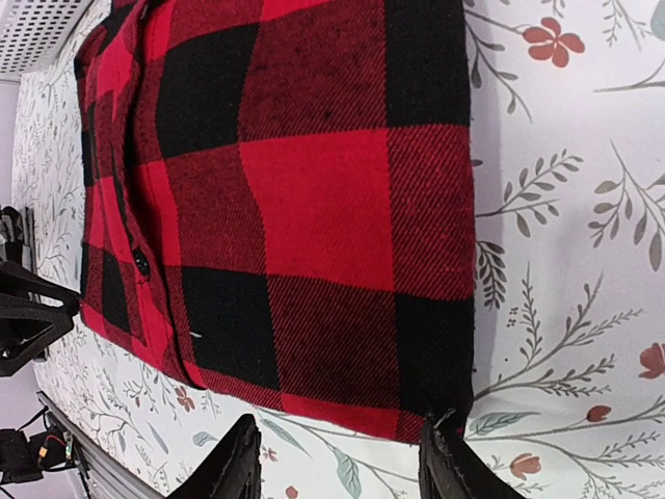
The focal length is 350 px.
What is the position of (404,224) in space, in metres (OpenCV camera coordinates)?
(0.016, -0.005, 0.079)

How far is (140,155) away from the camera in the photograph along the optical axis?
115 millimetres

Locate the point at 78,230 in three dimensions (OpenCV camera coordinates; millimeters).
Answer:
(-235, -16, 267)

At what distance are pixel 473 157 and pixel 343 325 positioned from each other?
0.064 metres

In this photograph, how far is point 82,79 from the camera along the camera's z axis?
0.176 meters

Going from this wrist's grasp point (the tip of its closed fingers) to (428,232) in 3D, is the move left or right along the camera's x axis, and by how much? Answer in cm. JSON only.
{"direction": "right", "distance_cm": 2.0}

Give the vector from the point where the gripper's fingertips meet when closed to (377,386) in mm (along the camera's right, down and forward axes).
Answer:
(11, -13, 1)

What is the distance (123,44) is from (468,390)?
7.07 inches

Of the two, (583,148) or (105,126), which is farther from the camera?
(105,126)

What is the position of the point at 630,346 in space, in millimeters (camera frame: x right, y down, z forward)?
(90, 30, 79)

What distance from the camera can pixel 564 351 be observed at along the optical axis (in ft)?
0.296

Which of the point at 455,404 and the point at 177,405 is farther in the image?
the point at 177,405

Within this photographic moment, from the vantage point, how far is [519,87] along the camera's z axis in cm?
9.1

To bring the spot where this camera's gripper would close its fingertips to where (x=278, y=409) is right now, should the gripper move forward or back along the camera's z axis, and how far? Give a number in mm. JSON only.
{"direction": "forward", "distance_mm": 20}

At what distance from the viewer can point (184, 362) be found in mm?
131

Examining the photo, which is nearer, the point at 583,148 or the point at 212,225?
the point at 583,148

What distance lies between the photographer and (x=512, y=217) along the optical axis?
0.318 feet

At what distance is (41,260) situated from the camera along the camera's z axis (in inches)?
14.36

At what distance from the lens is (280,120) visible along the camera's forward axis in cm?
8.5

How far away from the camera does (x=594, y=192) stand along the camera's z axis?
3.27 inches

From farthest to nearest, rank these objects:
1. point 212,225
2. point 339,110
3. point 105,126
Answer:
point 105,126, point 212,225, point 339,110

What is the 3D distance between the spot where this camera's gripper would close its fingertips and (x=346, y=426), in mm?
13

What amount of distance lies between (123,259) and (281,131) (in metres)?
0.106

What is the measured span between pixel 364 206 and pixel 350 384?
0.171 ft

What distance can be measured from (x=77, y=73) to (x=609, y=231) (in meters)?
0.293

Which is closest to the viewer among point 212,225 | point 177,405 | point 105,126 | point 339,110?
point 339,110

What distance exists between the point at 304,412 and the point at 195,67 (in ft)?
0.389
